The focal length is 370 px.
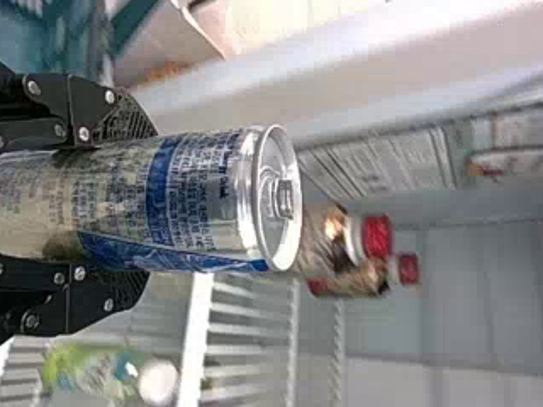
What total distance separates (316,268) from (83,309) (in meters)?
0.20

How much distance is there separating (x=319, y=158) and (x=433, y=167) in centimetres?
11.2

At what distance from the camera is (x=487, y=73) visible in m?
0.23

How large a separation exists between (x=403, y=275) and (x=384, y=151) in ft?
0.51

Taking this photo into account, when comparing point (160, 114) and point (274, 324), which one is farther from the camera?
point (274, 324)

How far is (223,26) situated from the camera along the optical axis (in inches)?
50.07

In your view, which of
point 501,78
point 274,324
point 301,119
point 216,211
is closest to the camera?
point 216,211

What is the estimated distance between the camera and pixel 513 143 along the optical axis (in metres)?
0.30

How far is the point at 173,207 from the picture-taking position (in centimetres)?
12.2

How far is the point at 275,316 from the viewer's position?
40.1 cm

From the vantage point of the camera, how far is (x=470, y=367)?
48.0 centimetres

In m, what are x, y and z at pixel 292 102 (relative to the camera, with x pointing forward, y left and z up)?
(0.282, -0.016, 0.078)

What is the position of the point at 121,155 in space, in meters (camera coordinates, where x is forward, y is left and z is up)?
(0.135, 0.055, 0.018)

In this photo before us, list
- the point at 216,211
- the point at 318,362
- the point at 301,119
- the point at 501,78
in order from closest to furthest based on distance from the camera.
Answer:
the point at 216,211 < the point at 501,78 < the point at 301,119 < the point at 318,362

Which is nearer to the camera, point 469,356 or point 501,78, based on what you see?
point 501,78

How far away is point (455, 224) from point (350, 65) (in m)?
0.37

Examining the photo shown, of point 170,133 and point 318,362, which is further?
point 318,362

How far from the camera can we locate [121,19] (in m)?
0.37

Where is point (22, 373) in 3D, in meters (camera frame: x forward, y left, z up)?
(0.437, 0.297, -0.204)

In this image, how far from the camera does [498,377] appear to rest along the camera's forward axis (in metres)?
0.45

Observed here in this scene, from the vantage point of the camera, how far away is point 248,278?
1.190 ft

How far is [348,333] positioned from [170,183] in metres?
0.51

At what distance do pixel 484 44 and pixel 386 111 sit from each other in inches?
3.10
